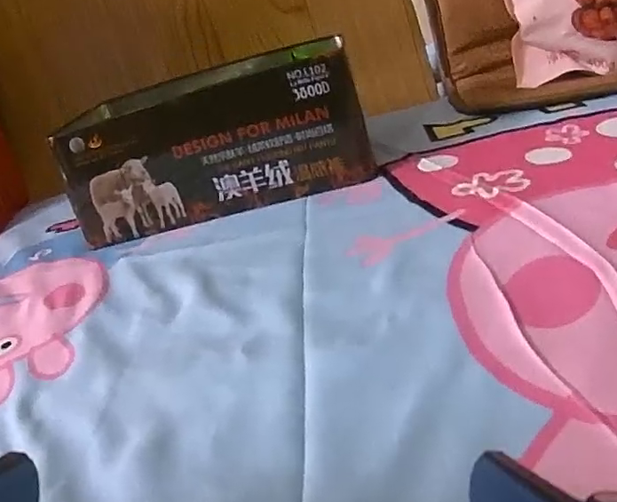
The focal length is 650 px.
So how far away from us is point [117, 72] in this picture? 589 millimeters.
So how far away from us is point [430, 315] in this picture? 256 millimeters.
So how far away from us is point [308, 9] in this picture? 566 millimeters.
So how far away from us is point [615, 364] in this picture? 204 millimeters.
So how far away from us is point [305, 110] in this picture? 386 millimeters.
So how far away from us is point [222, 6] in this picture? 563 millimeters.
